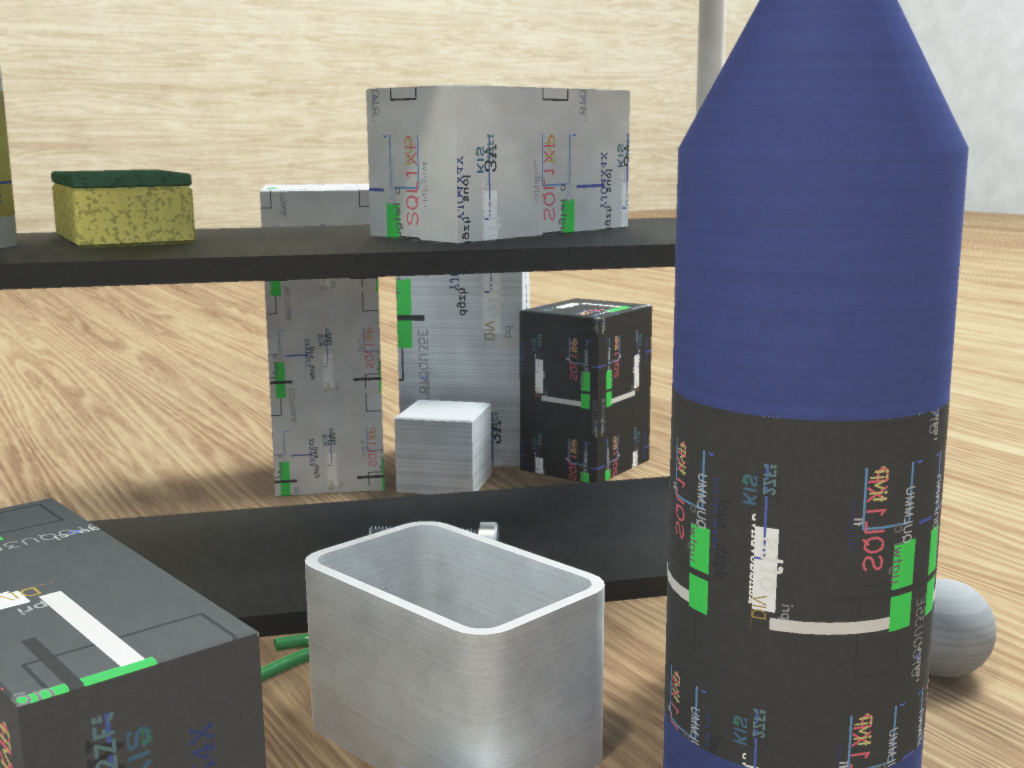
From the camera's point of view, how much farther is the box seen at x=585, y=388 than the sponge seen at x=123, y=207? Measure in centimeters. Just the number.
22.4

From the camera's point of view, how much farther is the point at x=236, y=326 than the bin seen at x=447, y=670? Measure in centimeters. Just the number.
105.8

From the camera's point of view, how much farther is the point at x=93, y=269 than the point at x=549, y=687? Measure in centimeters. Just the number.
9.1

From the camera's point of view, how much farther is the point at x=578, y=428 than the point at x=710, y=276? Measure in centimeters. Just the number.
44.8

For this image, determine the depth of the point at x=758, y=451. Measure in centimeters. Just the number.
34.7

From this vantage point, how far off is the point at x=806, y=460? Measure in centimeters. Just the number.
34.2

